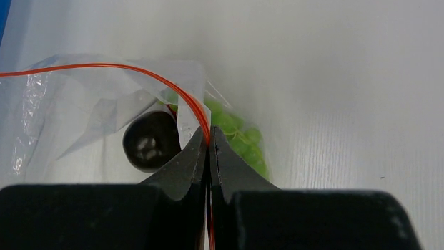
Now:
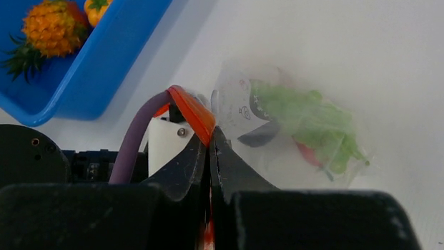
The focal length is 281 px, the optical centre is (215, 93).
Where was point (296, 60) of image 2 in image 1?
[194, 21]
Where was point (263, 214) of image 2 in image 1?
on the gripper
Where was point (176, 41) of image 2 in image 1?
[39, 35]
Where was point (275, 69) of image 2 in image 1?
[172, 38]
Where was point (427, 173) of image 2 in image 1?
[357, 110]
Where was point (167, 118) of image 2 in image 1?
moved
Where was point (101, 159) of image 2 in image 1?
moved
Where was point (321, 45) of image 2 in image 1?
out of view
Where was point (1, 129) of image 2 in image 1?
moved
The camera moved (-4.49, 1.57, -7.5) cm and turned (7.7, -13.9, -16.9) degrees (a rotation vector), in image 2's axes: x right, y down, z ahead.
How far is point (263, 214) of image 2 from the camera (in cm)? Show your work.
Same point in image 1: it moves with the camera, so can't triangulate
Estimated depth ≈ 3.2 cm
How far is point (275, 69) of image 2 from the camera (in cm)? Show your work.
Same point in image 1: (172, 38)
Lens distortion: small
Corrected for the turn = (172, 38) rotated by (-7.7, 13.9, 16.9) degrees = (252, 76)
Parallax in x = 252 − 275 = -23 px
Pixels from centre = 252 − 215 = 37 px
Depth = (focal length × move right − pixels from centre × move ahead) / parallax = (281 × (-4.49) − 37 × (-7.5)) / (-23) = (-1261.69 − (-277.5)) / (-23) = -984.19 / (-23) = 42.8 cm
